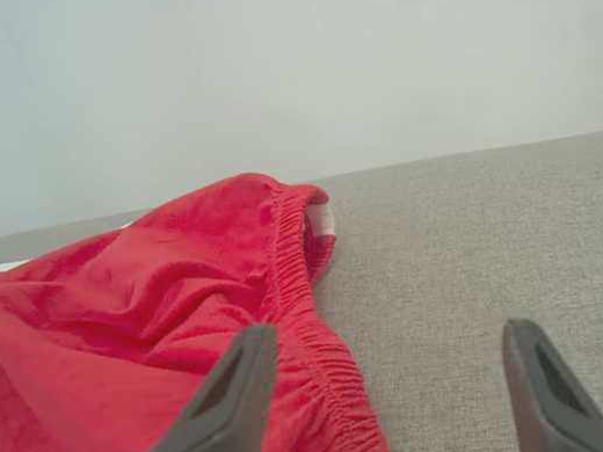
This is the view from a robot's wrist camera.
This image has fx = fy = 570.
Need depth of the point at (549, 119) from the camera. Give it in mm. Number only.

571

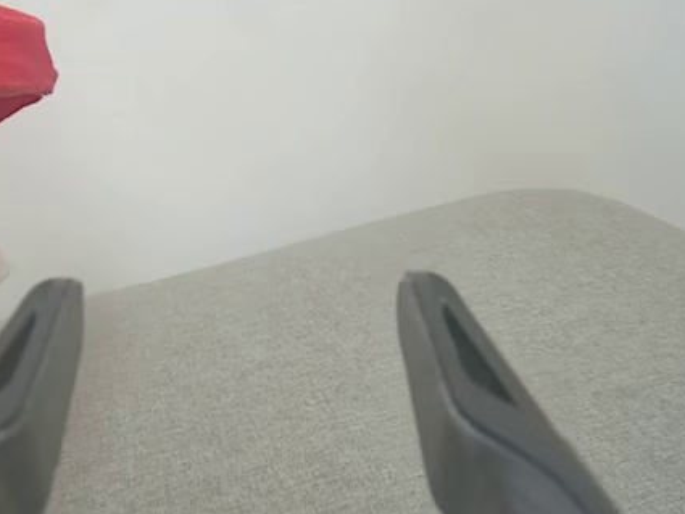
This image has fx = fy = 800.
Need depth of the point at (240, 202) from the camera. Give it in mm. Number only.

639

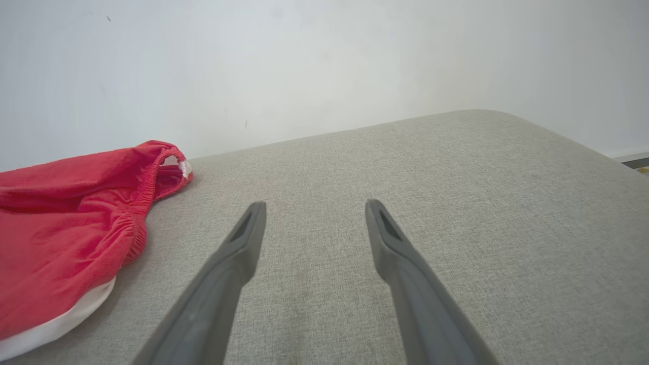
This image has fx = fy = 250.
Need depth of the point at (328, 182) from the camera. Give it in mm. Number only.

267

